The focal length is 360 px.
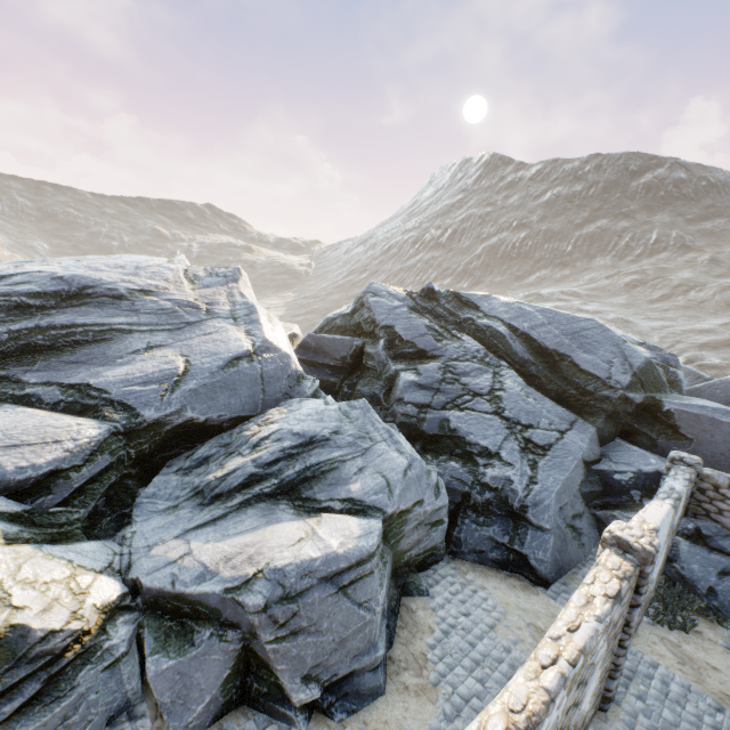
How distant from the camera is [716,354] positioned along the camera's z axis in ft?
106

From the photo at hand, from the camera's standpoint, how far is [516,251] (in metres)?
76.0

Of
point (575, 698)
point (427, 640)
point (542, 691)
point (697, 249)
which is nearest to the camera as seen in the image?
point (542, 691)

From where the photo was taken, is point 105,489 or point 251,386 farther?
point 251,386

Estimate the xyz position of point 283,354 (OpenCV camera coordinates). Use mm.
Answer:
(-2725, -362, 12195)

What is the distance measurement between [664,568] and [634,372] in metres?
6.50

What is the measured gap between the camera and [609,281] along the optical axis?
58.3m

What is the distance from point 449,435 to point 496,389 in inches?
97.7

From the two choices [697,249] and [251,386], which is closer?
[251,386]

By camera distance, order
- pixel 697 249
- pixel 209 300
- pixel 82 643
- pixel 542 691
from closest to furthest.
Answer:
pixel 542 691, pixel 82 643, pixel 209 300, pixel 697 249

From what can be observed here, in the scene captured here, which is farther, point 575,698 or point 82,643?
point 82,643

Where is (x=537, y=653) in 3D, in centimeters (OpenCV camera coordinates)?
(201, 335, 425)

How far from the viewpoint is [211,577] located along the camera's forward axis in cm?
607

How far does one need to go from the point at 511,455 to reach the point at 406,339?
19.6 ft

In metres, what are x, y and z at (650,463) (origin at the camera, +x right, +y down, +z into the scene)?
(8.99, 3.10, 11.48)

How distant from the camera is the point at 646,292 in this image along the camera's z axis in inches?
2040

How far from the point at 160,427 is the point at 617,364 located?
15.2 metres

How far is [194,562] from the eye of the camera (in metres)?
6.45

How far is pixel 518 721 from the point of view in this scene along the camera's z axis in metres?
3.46

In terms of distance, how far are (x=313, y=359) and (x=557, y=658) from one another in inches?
519

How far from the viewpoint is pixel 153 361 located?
34.3ft

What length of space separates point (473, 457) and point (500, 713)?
24.5 feet

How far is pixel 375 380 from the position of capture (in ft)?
47.5
